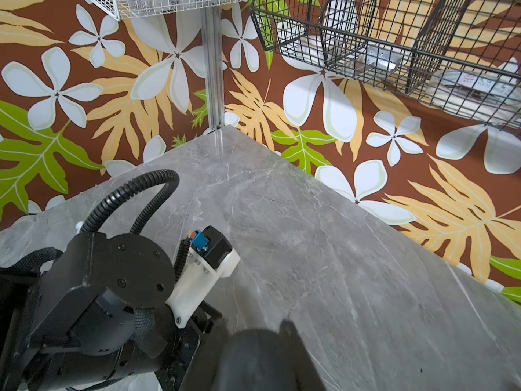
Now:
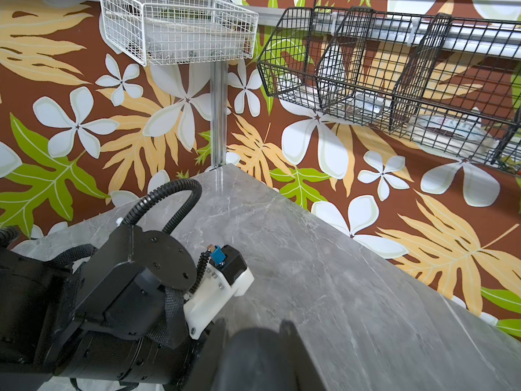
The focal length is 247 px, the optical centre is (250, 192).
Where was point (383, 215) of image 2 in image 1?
[392, 181]
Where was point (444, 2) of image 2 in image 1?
out of view
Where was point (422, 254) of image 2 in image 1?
[431, 221]
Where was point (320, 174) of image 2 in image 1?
[325, 137]
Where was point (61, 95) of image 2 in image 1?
[32, 59]
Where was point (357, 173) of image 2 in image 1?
[366, 136]
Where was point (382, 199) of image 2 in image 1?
[392, 164]
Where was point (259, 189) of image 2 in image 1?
[260, 153]
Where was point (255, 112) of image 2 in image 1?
[253, 67]
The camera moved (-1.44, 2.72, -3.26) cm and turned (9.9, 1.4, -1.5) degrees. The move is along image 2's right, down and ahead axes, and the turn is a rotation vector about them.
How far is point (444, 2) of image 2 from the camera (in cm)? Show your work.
Match in image 1: out of view, so can't triangulate
Depth by eye ≈ 35.0 cm
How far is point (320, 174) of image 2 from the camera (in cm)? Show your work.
Match in image 1: (325, 137)
Lens distortion: small
Corrected for the turn = (325, 137) rotated by (-9.9, -1.4, 1.5) degrees = (318, 183)
Disparity in y = 183 − 174 = 9 px, too small to triangulate
Depth by eye ≈ 60.2 cm
